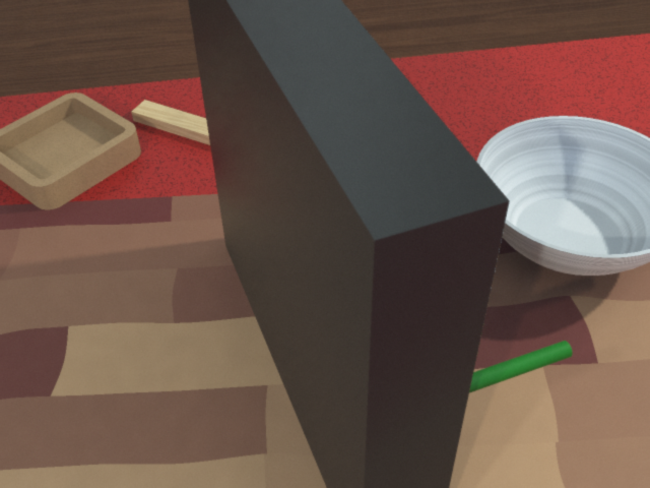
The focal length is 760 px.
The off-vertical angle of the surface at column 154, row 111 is 90 deg.
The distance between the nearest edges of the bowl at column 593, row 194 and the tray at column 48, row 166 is 0.242 metres.
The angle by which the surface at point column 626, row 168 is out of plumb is 33 deg.
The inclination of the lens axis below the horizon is 45 deg.
